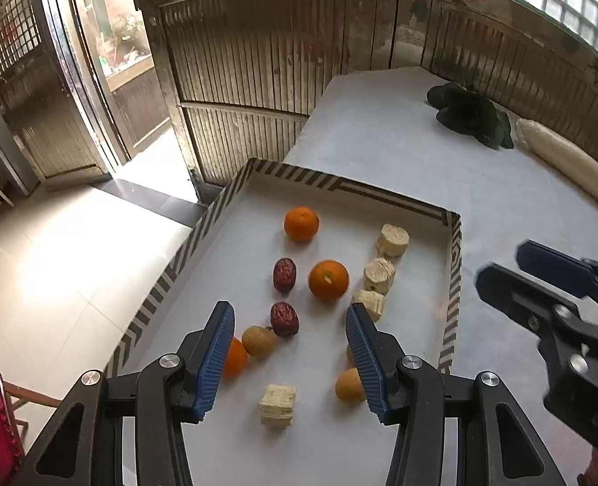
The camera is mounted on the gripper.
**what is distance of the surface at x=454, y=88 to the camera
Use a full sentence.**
The z-distance from the camera to the surface at x=454, y=88 is 36.0cm.

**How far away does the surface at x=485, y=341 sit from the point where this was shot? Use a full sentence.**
The distance between the camera and the surface at x=485, y=341 comes out to 19.8cm.

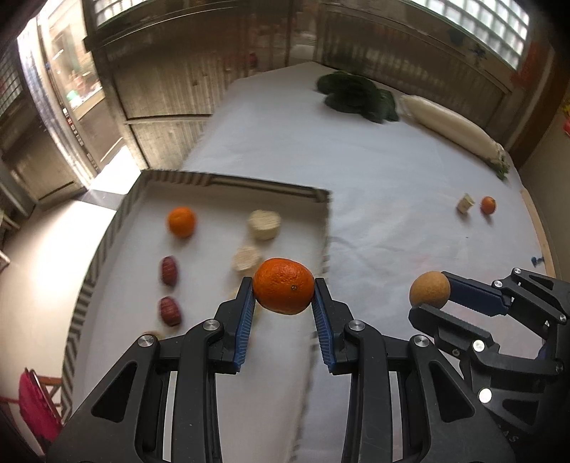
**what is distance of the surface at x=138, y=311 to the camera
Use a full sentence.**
The z-distance from the camera to the surface at x=138, y=311 is 17.3cm.

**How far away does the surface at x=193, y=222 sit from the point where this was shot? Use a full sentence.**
The distance between the camera and the surface at x=193, y=222 comes out to 21.1cm.

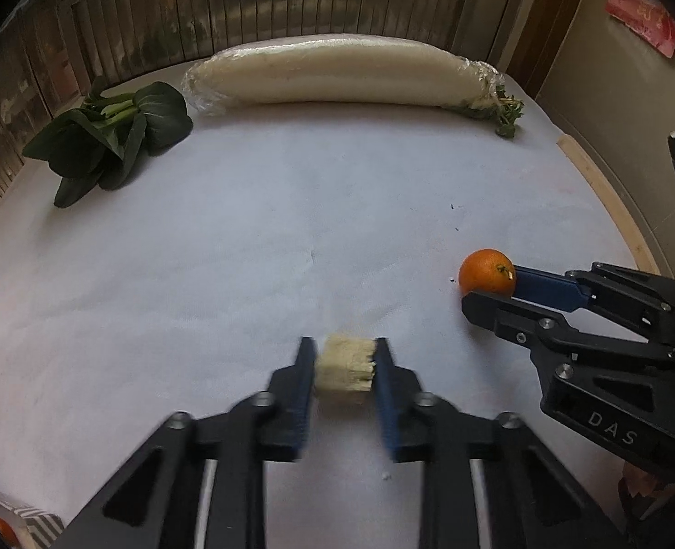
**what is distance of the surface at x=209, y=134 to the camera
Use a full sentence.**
The z-distance from the camera to the surface at x=209, y=134 is 20.0cm.

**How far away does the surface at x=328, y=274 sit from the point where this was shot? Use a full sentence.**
The distance between the camera and the surface at x=328, y=274 comes out to 15.0cm.

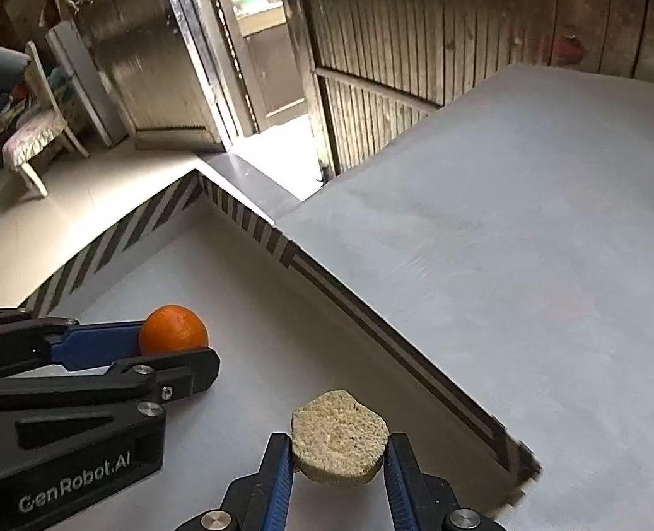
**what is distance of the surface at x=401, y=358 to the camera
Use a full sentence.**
The z-distance from the camera to the surface at x=401, y=358 is 12.9cm.

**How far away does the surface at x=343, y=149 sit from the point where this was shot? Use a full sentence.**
The distance between the camera and the surface at x=343, y=149 comes out to 112.2cm.

